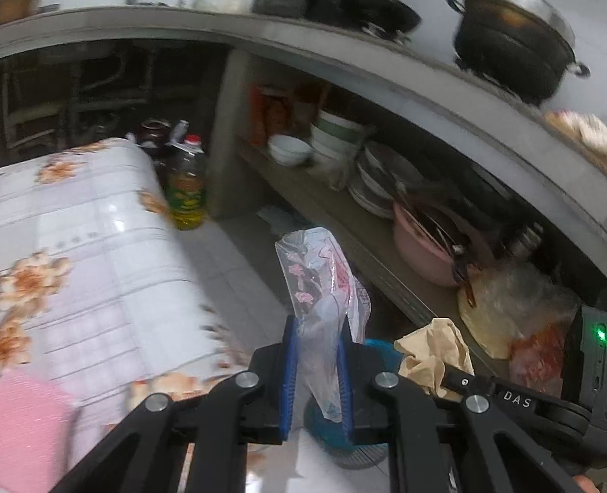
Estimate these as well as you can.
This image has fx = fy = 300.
deeper of point (x=441, y=424) and point (x=260, y=318)	point (x=260, y=318)
estimated depth of point (x=287, y=115) (centimeters)	94.5
point (x=493, y=105) distance from lens (centimeters)	30.2
point (x=494, y=59) range from camera (centimeters)	39.6
true distance point (x=441, y=424) to point (x=157, y=62) (centimeters)	140.0
depth to point (x=157, y=62) (centimeters)	96.7
d(point (x=260, y=318), point (x=534, y=290)) (centimeters)	73.9
camera depth of point (x=534, y=290) (centimeters)	46.0
